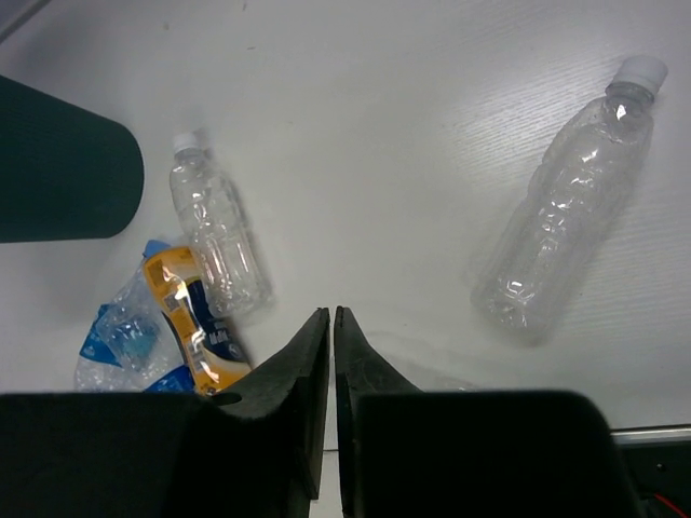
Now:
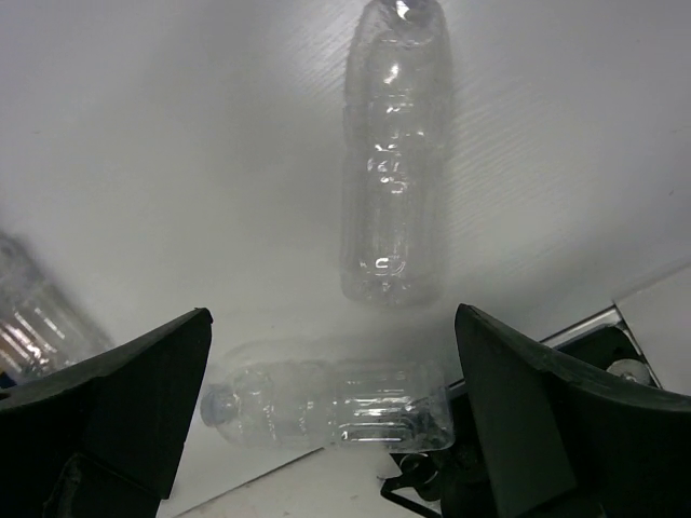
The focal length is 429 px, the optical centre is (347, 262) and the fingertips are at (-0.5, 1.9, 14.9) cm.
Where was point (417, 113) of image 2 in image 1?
[595, 192]
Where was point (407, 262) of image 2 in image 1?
[535, 298]
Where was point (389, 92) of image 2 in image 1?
[581, 166]
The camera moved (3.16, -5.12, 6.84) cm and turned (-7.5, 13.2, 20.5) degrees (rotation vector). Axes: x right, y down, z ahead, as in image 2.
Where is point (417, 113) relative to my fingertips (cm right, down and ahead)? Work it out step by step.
Match in image 1: (595, 192)
Lens distortion: small
With the camera's turn undone = (595, 192) rotated by (7.5, -13.2, -20.5) degrees = (439, 80)
Shift in y = 80 - 113 = -33 px
Pixels from centre = 80 - 262 = -182 px
Depth = (focal length × move down - pixels from centre × move ahead) / shift = (429 × (-5.12) - (-182) × 6.84) / (-33) = (-2196.48 - (-1244.88)) / (-33) = -951.6 / (-33) = 28.8 cm
Right of the camera = (x - centre x) × depth / focal length = (417 - 347) × 28.8 / 429 = 4.7 cm
Down from the camera = (y - centre y) × depth / focal length = (113 - 262) × 28.8 / 429 = -10.0 cm
Offset = (right, down, depth) - fingertips = (4.7, -10.0, 28.8) - (-0.5, 1.9, 14.9) = (5.2, -11.9, 13.9) cm
Between the fingers? no
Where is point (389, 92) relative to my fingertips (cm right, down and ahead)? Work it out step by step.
Match in image 1: (581, 166)
Lens distortion: small, but there's too little parallax to triangulate reliably
Depth ≈ 28.6 cm
Right of the camera = (x - centre x) × depth / focal length = (389 - 347) × 28.6 / 429 = 2.8 cm
Down from the camera = (y - centre y) × depth / focal length = (92 - 262) × 28.6 / 429 = -11.3 cm
Offset = (right, down, depth) - fingertips = (2.8, -11.3, 28.6) - (-0.5, 1.9, 14.9) = (3.3, -13.2, 13.7) cm
Between the fingers? no
